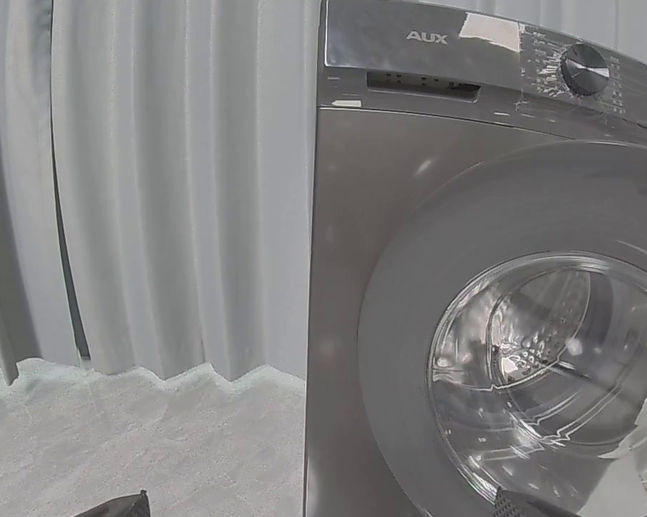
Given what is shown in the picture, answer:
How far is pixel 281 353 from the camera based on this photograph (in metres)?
1.095

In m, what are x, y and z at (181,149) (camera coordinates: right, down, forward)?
(-0.377, -0.300, 0.953)

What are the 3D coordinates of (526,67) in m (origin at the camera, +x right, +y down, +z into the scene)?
(0.220, -0.214, 0.359)

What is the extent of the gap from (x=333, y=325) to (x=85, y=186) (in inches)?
33.62

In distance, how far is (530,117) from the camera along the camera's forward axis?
0.376 m

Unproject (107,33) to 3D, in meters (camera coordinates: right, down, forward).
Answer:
(-0.554, -0.611, 0.822)

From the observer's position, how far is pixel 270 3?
2.706ft

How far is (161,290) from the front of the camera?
39.23 inches

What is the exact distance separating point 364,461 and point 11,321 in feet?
3.653

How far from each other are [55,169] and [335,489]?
1.054m

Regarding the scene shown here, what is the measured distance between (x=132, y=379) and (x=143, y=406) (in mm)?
154

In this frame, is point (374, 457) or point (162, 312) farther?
point (162, 312)

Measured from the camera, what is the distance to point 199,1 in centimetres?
80.4

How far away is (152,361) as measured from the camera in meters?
1.054

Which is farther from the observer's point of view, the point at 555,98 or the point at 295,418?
the point at 295,418

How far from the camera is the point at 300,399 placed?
3.321 feet

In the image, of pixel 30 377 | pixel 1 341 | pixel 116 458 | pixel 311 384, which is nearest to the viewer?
pixel 311 384

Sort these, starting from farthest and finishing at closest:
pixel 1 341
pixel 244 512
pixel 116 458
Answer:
pixel 1 341 → pixel 116 458 → pixel 244 512

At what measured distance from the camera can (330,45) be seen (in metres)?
0.360

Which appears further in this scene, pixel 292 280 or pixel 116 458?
pixel 292 280

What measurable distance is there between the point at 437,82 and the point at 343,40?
105mm

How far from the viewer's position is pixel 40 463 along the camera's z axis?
2.181ft

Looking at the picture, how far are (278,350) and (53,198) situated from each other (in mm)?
797
